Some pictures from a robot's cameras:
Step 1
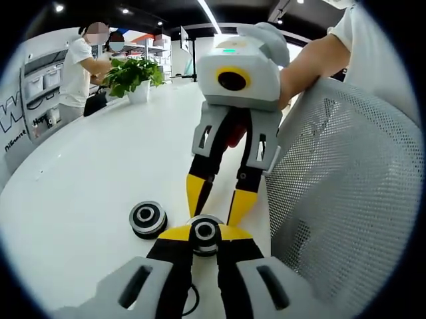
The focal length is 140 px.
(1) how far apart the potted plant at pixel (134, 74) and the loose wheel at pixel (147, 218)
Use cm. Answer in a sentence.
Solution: The distance from the potted plant at pixel (134, 74) to the loose wheel at pixel (147, 218) is 74.3 centimeters.
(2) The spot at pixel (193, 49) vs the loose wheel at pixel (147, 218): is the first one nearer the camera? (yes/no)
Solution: no
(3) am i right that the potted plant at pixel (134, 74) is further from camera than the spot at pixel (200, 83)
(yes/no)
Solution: yes
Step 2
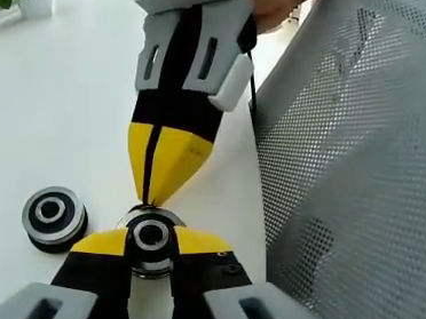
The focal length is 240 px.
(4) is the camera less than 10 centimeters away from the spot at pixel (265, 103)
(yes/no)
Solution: no
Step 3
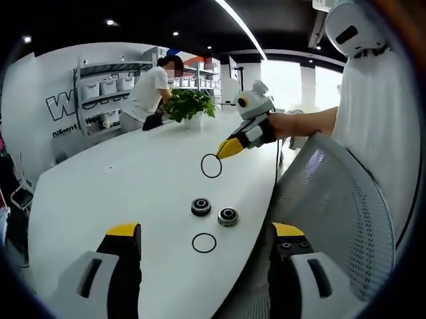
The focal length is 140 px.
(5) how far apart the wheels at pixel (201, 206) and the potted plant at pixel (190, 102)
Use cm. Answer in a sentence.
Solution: The estimated distance from the potted plant at pixel (190, 102) to the wheels at pixel (201, 206) is 75.2 centimeters.
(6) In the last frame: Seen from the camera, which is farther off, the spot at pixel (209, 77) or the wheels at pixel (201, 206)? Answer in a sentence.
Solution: Seen from the camera, of the spot at pixel (209, 77) and the wheels at pixel (201, 206) the further one is the spot at pixel (209, 77).
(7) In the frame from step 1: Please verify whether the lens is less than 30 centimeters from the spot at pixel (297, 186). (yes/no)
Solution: yes
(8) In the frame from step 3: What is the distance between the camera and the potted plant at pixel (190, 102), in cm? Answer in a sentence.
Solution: Measured from the camera, the potted plant at pixel (190, 102) is 85.5 centimeters away.
